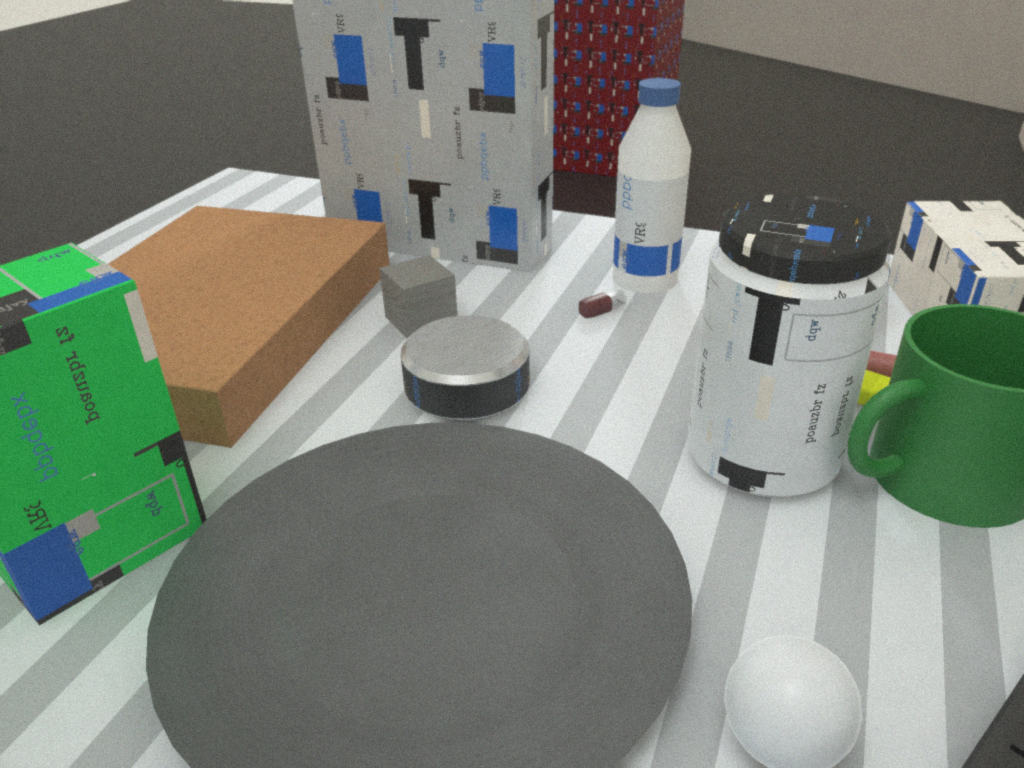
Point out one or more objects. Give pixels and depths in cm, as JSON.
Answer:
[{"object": "plate", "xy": [422, 610], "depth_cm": 40.2}, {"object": "plug", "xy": [601, 303], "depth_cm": 64.0}]

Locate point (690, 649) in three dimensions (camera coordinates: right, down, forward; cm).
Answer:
(8.2, 12.3, 38.5)

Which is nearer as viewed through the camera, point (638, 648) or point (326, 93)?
point (638, 648)

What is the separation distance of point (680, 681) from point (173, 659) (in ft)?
0.738

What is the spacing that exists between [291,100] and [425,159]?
124.16 inches

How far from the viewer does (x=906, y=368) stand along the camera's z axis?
17.34 inches

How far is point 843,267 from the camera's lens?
15.31 inches

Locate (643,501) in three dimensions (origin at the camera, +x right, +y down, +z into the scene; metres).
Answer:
(0.070, 0.063, 0.447)

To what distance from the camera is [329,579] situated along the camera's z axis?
0.420 m

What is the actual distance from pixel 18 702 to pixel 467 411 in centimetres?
27.7

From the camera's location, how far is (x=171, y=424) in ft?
1.369

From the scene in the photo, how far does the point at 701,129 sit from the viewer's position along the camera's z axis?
309.8cm

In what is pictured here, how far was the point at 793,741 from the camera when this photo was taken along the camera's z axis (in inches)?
12.08

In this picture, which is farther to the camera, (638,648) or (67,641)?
(67,641)

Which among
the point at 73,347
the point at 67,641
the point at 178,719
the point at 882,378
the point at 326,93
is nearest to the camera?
the point at 178,719

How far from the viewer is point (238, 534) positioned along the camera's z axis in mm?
436

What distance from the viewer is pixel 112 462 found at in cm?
40.1

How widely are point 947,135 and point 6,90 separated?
155.85 inches
